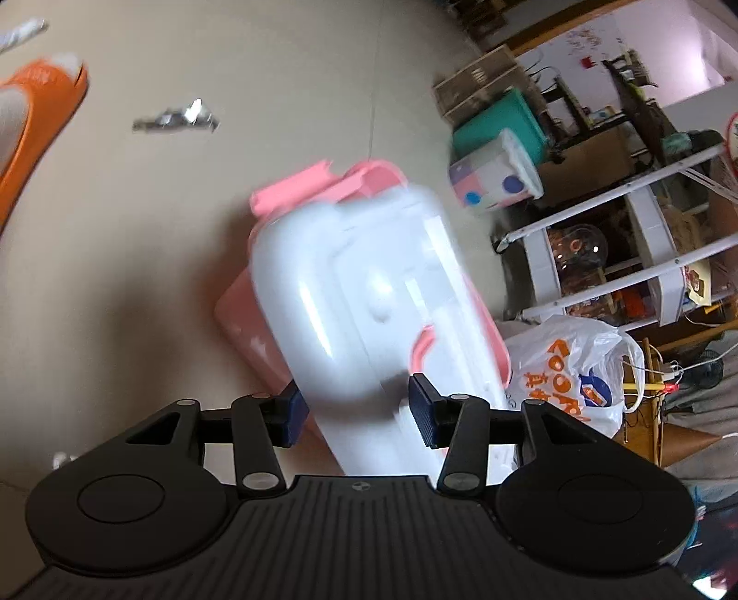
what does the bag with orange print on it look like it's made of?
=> it looks like thin white plastic.
depth of the surface at 519,41
Measure in centimeters.
=> That's 222.6 cm.
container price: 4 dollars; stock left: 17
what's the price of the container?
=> 4 dollars
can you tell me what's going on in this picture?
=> a black gripper is holding a shiny white object over a pink container on a plain floor, with a cluttered shelf, a printed bag and other household stuff off to the right.
i need the depth for the surface at 257,444
Measure in centimeters.
=> That's 7.4 cm.
Is the surface at 488,18 at a shallower depth than the surface at 561,252? True or false?
=> False
For this image, determine the depth of the pink bin near 245,319. Measure in centimeters.
=> The camera is 26.6 cm from the pink bin near 245,319.
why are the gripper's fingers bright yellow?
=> they aren't yellow, the gripper's fingers are black.
